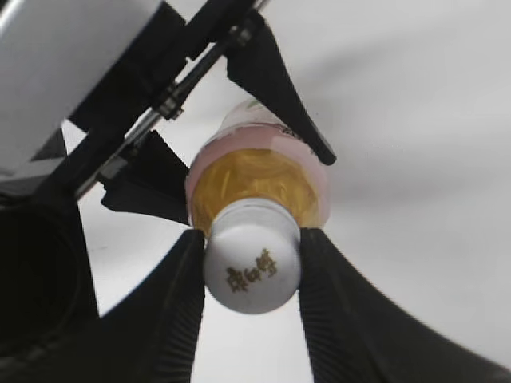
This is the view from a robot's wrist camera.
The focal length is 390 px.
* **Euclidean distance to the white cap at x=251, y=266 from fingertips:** 0.8 cm.
